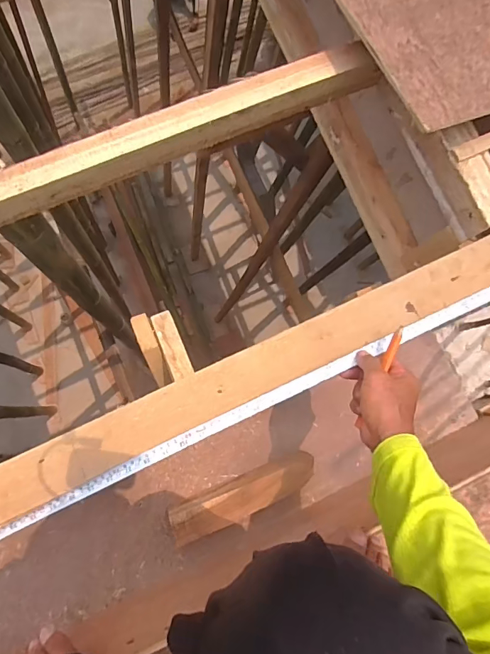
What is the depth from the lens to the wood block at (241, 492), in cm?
66.4
